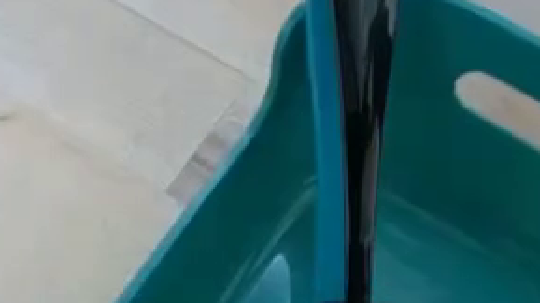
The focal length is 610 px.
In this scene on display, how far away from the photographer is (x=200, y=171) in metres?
0.172

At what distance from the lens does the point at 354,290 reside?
96 millimetres

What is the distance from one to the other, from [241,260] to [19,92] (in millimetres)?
82

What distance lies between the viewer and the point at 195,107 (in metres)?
0.181

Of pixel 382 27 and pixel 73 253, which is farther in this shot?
pixel 73 253

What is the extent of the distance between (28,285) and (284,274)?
6.5 cm

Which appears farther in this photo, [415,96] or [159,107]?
[159,107]

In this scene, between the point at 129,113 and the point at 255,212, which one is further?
the point at 129,113

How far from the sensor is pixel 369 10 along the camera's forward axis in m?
0.093

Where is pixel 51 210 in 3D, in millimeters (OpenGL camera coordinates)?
(-58, -16, -164)

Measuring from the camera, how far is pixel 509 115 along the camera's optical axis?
184 millimetres

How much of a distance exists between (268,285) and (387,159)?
0.047 metres

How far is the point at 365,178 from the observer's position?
3.72 inches

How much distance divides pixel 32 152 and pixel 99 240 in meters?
0.032

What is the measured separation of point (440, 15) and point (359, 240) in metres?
0.058

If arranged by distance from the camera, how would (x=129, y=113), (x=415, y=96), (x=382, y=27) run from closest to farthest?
(x=382, y=27), (x=415, y=96), (x=129, y=113)

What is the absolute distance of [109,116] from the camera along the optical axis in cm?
17.8

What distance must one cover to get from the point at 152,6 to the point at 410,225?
103mm

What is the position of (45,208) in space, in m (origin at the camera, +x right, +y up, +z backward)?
(-0.059, -0.015, -0.165)

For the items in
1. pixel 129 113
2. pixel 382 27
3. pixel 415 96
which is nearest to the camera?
pixel 382 27

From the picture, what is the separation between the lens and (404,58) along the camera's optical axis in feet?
0.460

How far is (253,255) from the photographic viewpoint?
6.11 inches

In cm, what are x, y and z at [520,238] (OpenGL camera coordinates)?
(6.7, -2.3, -15.7)
